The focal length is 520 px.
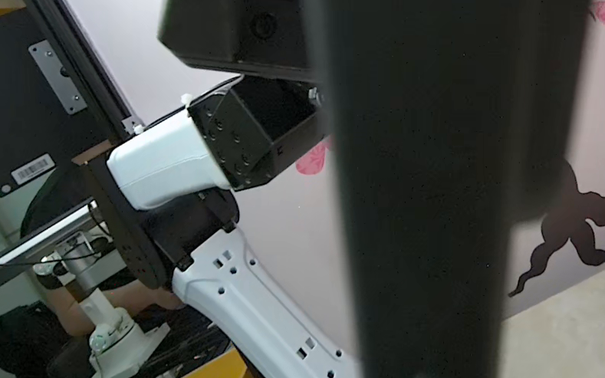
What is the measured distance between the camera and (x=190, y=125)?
14.76 inches

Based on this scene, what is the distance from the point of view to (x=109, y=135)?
807 mm

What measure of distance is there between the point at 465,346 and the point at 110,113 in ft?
2.633

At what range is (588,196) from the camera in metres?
0.684

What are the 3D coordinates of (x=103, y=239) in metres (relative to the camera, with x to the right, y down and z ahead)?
(-0.300, 0.062, 0.964)

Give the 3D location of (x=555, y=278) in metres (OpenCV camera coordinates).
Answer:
(0.374, 0.126, 0.737)

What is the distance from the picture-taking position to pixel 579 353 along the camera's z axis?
568mm

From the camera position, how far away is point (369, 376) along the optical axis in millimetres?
51

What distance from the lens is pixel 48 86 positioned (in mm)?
908

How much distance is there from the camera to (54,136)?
3.009 feet

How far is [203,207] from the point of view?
1.698 feet

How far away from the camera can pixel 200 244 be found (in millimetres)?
516

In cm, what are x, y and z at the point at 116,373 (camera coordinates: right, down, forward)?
(-37.2, 35.1, 134.4)
